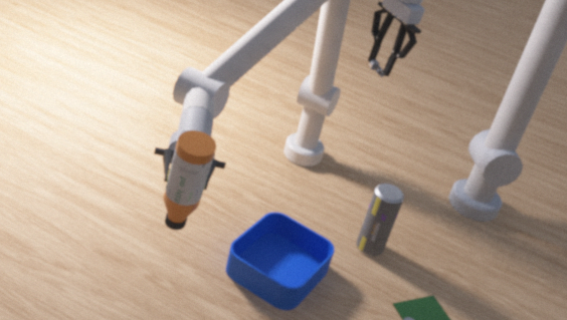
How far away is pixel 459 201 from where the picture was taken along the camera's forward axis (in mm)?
1337

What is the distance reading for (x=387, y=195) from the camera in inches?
44.01

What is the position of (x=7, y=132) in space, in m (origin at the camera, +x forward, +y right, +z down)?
(1.264, -0.524, -0.052)

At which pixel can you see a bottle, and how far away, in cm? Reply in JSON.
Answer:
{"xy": [187, 177], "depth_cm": 84.6}

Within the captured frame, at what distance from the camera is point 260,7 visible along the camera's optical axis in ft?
6.648

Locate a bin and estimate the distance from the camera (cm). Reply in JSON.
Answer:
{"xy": [279, 260], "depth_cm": 112.5}

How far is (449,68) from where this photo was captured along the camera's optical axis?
6.398ft

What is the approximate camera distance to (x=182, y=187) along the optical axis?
33.77 inches

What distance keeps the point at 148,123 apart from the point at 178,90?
36.9 centimetres

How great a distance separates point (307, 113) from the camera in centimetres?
132.2

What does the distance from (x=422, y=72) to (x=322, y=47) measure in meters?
0.761

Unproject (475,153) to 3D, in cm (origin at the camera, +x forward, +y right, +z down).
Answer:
(130.9, 39.2, -1.2)

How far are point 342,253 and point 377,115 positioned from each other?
53.8cm

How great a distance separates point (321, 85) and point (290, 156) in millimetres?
184

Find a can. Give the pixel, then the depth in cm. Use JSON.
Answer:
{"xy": [379, 219], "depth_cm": 113.2}

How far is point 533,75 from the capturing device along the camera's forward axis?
1.165 metres

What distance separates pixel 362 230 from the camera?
1172 mm
